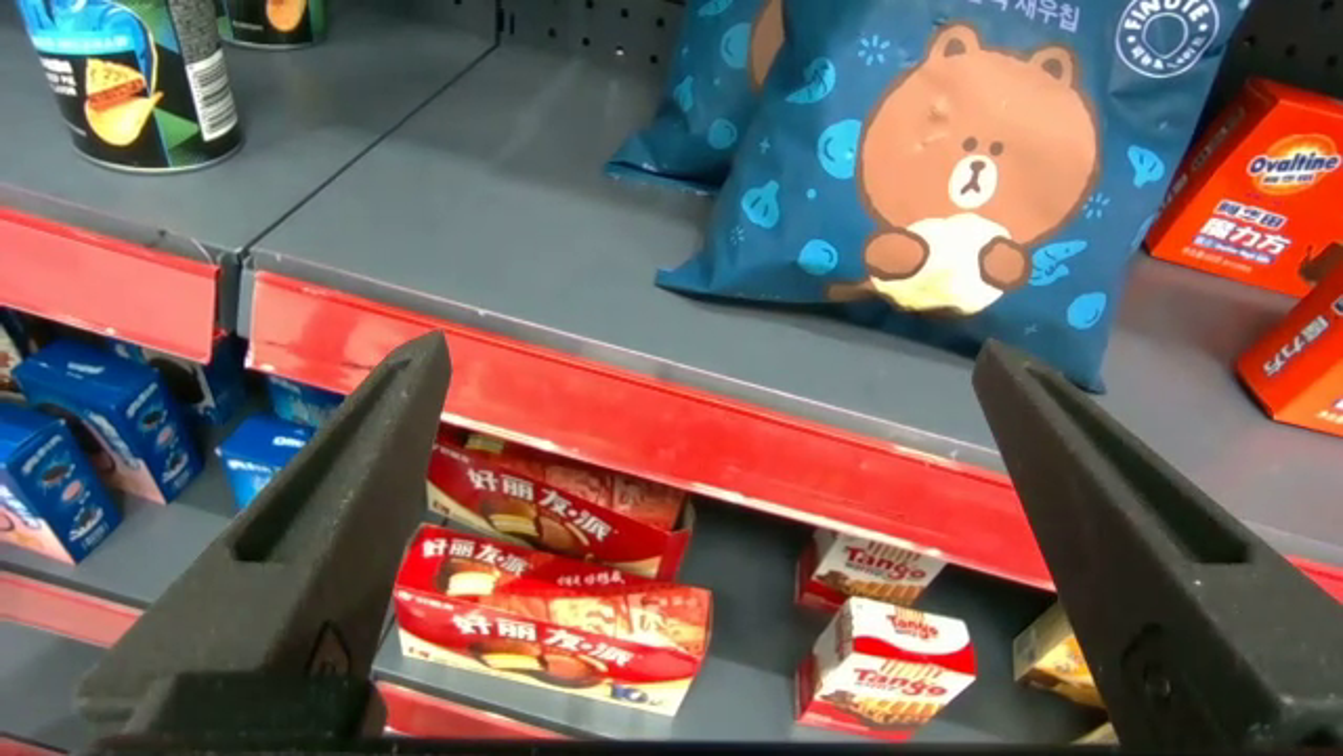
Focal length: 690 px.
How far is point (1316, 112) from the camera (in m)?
0.352
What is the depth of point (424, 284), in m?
0.266
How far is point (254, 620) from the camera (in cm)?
6.5
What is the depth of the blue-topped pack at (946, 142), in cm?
25.7
